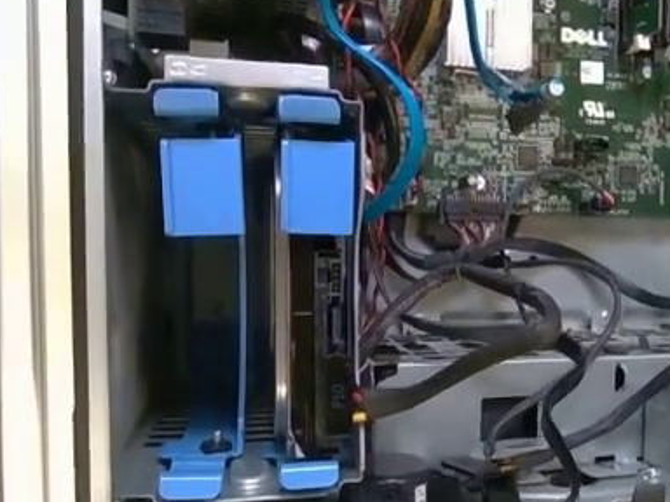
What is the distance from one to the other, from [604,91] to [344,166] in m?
0.217

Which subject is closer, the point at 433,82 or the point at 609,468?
the point at 609,468

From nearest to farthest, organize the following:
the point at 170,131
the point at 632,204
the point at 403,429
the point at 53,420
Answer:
the point at 170,131 → the point at 403,429 → the point at 53,420 → the point at 632,204

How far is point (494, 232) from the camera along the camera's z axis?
342 millimetres

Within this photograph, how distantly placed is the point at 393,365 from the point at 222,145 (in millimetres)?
111

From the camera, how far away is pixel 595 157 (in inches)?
13.92

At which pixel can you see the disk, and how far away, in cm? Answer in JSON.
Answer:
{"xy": [323, 321], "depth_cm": 20.1}

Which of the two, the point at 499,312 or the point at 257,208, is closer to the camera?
the point at 257,208

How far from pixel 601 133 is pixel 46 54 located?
0.272 m

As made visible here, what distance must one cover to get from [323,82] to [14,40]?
0.200 metres

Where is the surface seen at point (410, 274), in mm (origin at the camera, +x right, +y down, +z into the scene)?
(38, 12, 342)

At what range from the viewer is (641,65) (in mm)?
356

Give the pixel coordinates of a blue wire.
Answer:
[412,108]

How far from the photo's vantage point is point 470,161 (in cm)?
34.3

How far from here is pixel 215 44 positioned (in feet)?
0.810

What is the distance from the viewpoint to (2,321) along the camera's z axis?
1.083ft

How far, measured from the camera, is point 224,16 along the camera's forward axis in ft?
1.010

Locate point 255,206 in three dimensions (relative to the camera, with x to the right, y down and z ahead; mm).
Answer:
(-24, -13, 215)

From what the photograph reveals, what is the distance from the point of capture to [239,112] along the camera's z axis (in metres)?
0.202
